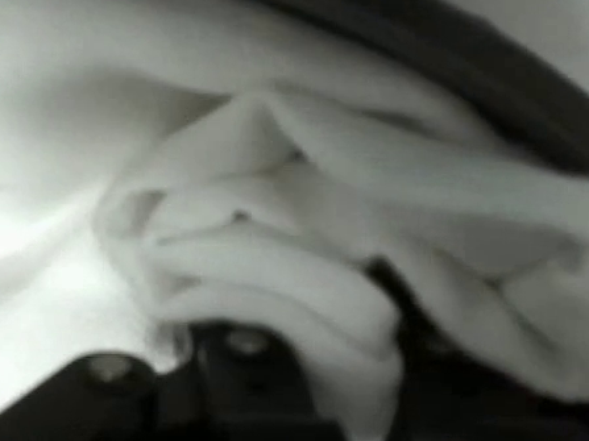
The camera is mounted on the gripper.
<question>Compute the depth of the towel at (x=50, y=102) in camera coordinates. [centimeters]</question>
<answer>Approx. 14.7cm</answer>
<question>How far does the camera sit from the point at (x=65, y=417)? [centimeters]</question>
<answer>Approx. 10.8cm</answer>
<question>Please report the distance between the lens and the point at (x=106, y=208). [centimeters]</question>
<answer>Approx. 15.3cm</answer>
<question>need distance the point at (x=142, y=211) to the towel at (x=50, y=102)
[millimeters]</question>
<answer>Approx. 23mm</answer>
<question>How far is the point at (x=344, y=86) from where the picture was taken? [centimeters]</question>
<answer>Approx. 14.7cm</answer>
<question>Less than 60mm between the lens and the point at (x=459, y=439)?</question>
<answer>No</answer>
